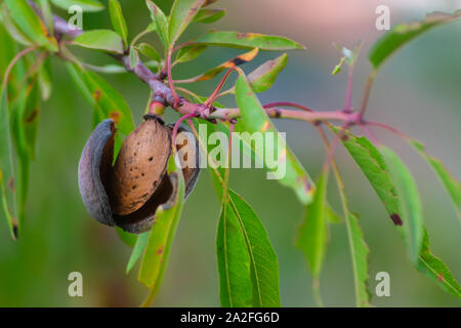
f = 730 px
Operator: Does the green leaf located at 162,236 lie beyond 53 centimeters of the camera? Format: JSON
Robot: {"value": false}
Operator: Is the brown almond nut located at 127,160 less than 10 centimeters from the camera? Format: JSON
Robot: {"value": false}
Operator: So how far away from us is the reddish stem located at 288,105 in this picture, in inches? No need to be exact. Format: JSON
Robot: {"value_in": 9}
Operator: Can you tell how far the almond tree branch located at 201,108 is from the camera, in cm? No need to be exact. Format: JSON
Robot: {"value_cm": 24}
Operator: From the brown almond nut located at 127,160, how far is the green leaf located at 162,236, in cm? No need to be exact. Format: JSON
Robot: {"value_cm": 4}
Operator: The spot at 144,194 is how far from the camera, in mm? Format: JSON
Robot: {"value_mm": 239}
